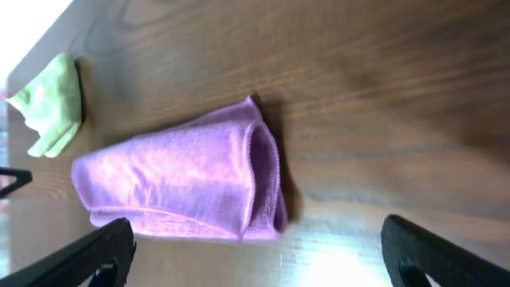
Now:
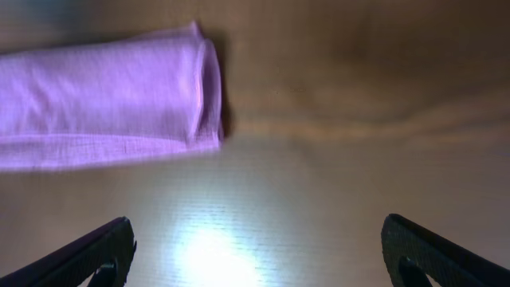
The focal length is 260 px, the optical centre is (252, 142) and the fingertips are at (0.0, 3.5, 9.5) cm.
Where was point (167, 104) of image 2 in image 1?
[225, 187]
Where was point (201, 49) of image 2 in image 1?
[247, 133]
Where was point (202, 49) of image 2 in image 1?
[248, 133]
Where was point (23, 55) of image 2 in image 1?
[128, 141]
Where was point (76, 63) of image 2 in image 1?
[157, 148]
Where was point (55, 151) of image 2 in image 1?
[149, 223]
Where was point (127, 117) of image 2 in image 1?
[196, 197]
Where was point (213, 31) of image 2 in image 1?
[269, 103]
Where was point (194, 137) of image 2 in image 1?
[247, 230]
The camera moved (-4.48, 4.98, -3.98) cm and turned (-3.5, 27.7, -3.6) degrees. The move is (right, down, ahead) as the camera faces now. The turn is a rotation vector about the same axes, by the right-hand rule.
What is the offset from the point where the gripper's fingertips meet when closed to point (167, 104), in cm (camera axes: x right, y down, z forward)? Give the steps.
Same point in image 1: (225, 187)
Lens distortion: small
Without the rotation = (225, 187) rotated by (3.5, -27.7, 3.6) degrees = (77, 171)
Disparity in x = 77 - 167 = -90 px
Pixels from centre = 77 - 252 = -175 px
Depth = (focal length * move right - pixels from centre * move ahead) / disparity = (260 * (-4.48) - (-175) * (-3.98)) / (-90) = (-1164.8 - 696.5) / (-90) = -1861.3 / (-90) = 20.7 cm
Right of the camera = (x - centre x) * depth / focal length = (167 - 252) * 20.7 / 260 = -6.8 cm
Down from the camera = (y - centre y) * depth / focal length = (104 - 142) * 20.7 / 260 = -3.0 cm
Offset = (right, down, depth) - fingertips = (-6.8, -3.0, 20.7) - (0.0, 3.5, 9.5) = (-6.8, -6.5, 11.2) cm
Is that point where the fingertips would close? no
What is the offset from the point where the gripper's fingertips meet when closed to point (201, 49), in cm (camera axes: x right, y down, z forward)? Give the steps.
Same point in image 1: (247, 133)
Lens distortion: small
Without the rotation = (247, 133) rotated by (3.5, -27.7, 3.6) degrees = (110, 110)
Disparity in x = 110 - 201 = -91 px
Pixels from centre = 110 - 252 = -142 px
Depth = (focal length * move right - pixels from centre * move ahead) / disparity = (260 * (-4.48) - (-142) * (-3.98)) / (-91) = (-1164.8 - 565.16) / (-91) = -1729.96 / (-91) = 19.0 cm
Right of the camera = (x - centre x) * depth / focal length = (201 - 252) * 19.0 / 260 = -3.7 cm
Down from the camera = (y - centre y) * depth / focal length = (49 - 142) * 19.0 / 260 = -6.8 cm
Offset = (right, down, depth) - fingertips = (-3.7, -6.8, 19.0) - (0.0, 3.5, 9.5) = (-3.7, -10.3, 9.5) cm
Is that point where the fingertips would close? no
